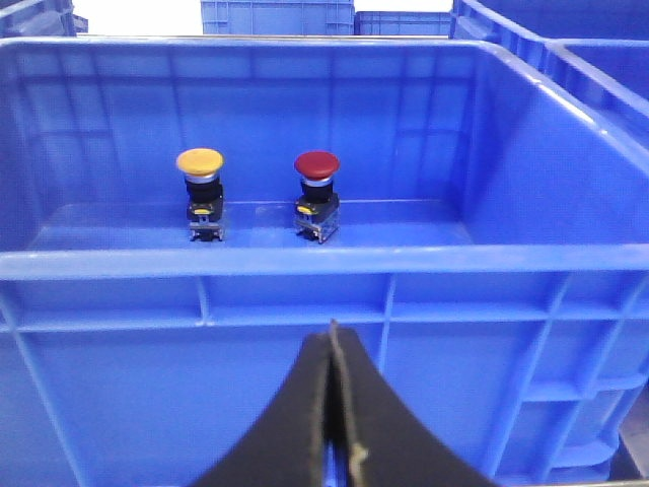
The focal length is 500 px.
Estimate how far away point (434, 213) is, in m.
0.507
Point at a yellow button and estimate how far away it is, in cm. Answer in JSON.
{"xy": [200, 162], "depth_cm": 42.3}
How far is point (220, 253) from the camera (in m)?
0.177
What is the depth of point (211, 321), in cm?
18.7
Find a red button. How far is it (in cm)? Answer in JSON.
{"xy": [315, 164], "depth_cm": 42.7}
